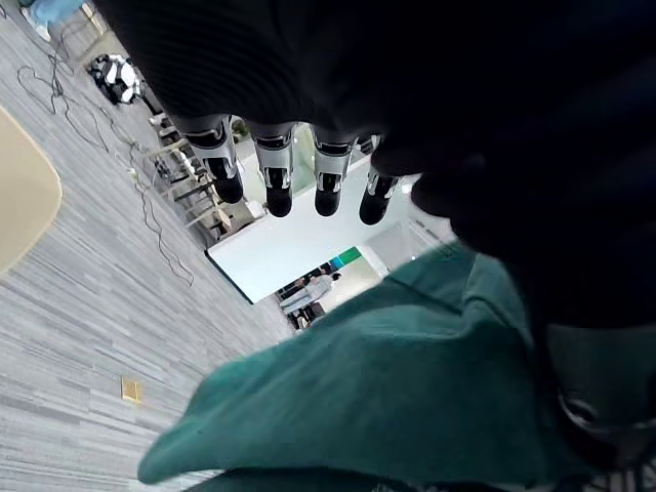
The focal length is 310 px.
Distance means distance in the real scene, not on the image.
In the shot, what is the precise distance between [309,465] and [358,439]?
0.064ft

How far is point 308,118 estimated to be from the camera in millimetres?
88

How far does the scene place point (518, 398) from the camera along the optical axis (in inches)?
3.69

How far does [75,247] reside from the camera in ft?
4.291

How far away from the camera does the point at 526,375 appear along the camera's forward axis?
9.7 cm

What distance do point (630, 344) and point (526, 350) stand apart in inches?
1.08

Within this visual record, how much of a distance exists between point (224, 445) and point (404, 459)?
6.5cm

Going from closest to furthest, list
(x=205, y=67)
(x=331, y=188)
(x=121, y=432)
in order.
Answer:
1. (x=205, y=67)
2. (x=331, y=188)
3. (x=121, y=432)

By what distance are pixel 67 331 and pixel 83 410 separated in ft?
0.913

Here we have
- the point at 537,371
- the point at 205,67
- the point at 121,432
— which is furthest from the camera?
the point at 121,432

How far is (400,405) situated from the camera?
0.328 ft

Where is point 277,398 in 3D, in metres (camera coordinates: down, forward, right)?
(0.053, 0.117, -0.022)

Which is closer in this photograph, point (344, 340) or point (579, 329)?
point (579, 329)

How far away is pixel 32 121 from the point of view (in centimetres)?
152.2

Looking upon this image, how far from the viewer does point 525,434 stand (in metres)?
0.090

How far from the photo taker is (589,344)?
0.262 ft

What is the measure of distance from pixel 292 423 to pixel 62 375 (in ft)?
3.987

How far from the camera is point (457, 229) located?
0.079 meters

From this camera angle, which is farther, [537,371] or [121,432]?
[121,432]

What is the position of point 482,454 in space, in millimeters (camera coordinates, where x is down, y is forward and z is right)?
(58, 90, 42)

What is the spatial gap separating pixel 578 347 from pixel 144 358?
1.547 meters

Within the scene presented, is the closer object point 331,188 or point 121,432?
point 331,188

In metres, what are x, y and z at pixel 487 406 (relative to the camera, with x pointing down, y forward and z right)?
(0.046, 0.095, 0.046)
